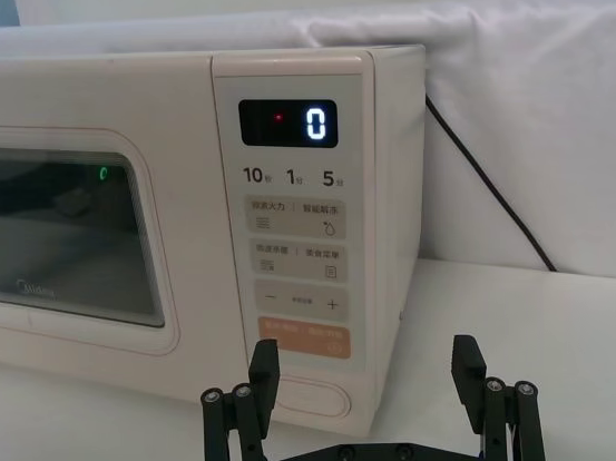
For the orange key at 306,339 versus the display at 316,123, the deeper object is the orange key.
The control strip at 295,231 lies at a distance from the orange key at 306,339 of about 7.1cm.
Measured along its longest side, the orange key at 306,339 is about 5.8cm.
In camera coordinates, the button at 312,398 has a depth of 28.3cm.
